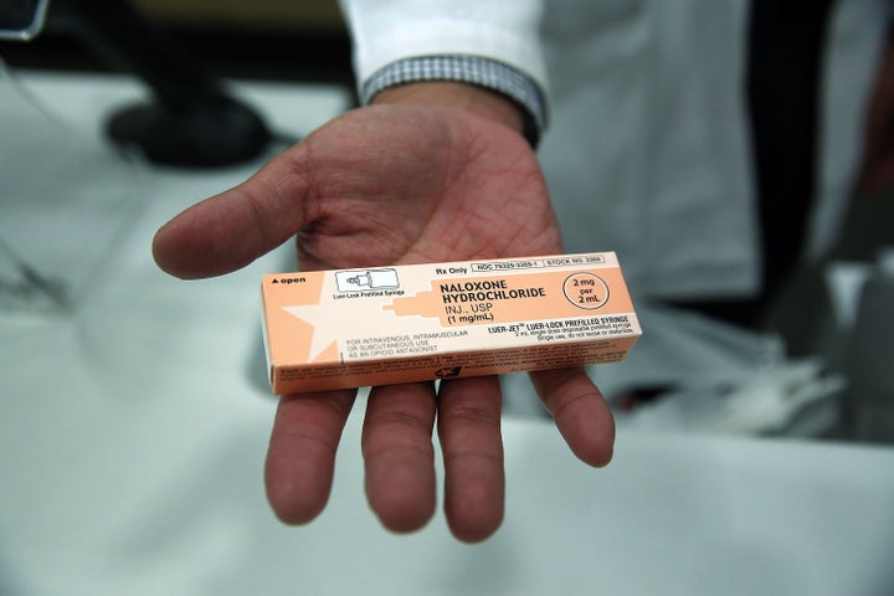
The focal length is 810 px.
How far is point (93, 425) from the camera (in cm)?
34.0
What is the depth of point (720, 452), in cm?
33.4
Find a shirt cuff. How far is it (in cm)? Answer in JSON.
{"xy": [472, 76], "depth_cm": 34.2}
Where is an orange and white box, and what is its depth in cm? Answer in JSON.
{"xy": [445, 319], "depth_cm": 28.7}
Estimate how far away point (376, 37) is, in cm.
34.7
